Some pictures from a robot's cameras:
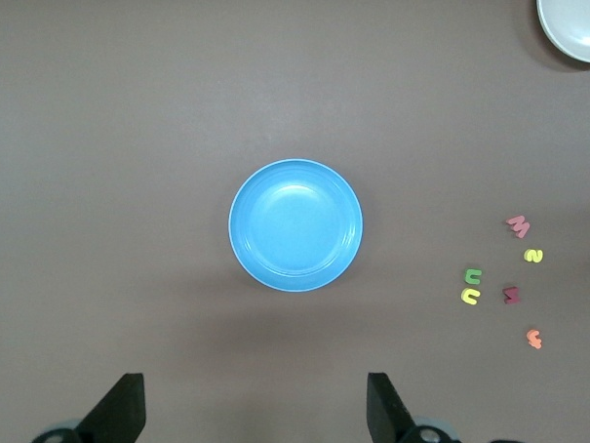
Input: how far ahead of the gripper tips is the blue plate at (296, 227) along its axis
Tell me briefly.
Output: 17 inches more.
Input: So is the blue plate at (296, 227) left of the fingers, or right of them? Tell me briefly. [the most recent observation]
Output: The blue plate at (296, 227)? right.
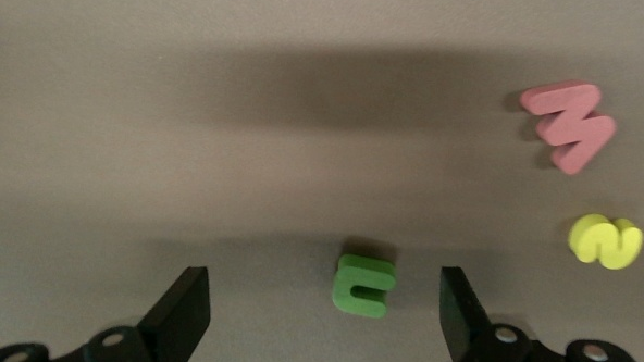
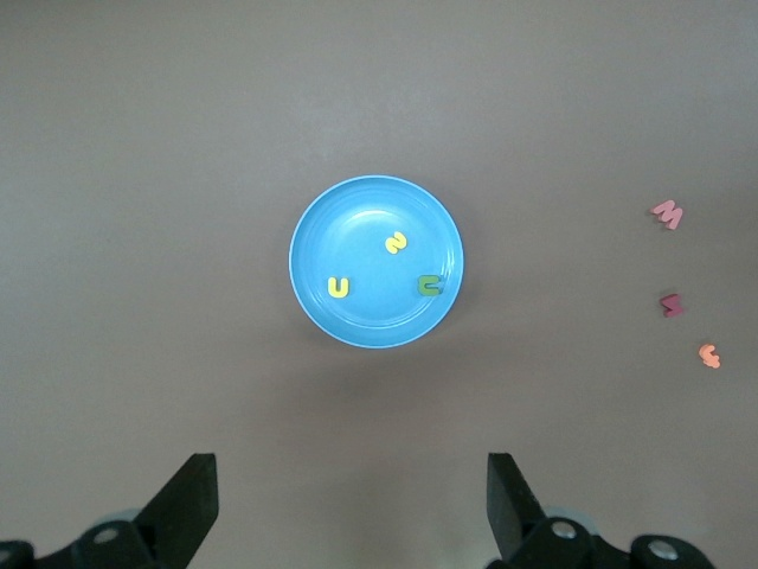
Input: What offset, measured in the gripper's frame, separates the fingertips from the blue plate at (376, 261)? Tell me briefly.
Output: I'd say 0 inches to the right, 2 inches up and 15 inches forward.
